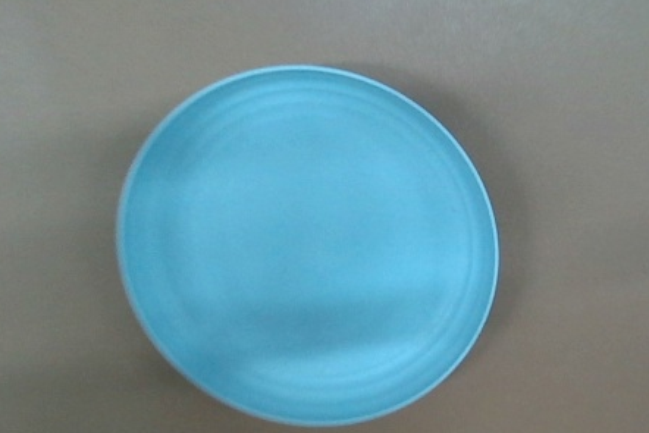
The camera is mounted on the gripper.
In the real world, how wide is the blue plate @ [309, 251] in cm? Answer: 20.5 centimetres
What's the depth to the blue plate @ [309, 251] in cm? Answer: 31.8 centimetres
